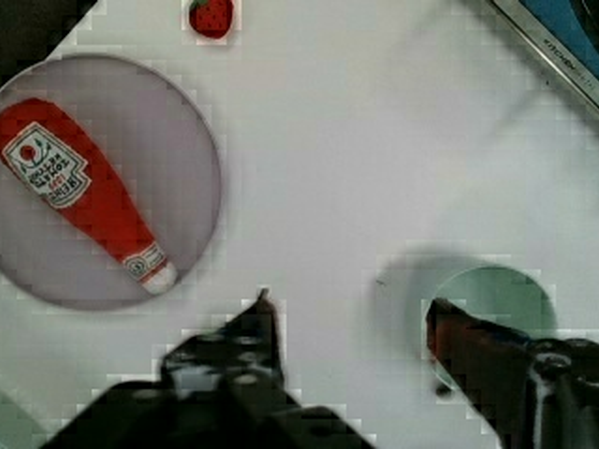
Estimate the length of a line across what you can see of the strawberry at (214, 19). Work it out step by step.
Real span ≈ 4.2 cm
Edges: (189, 19), (231, 19)
Span in pixels = 231 - 189 = 42 px
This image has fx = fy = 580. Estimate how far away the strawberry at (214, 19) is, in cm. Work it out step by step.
Distance = focal length × real span / span in pixels = 580 × 4.2 / 42 = 58.0 cm
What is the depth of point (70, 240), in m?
0.567
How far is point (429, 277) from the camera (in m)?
0.604
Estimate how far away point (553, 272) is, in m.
0.609
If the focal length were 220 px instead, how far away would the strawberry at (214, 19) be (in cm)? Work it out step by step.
Distance = focal length × real span / span in pixels = 220 × 4.2 / 42 = 22.0 cm
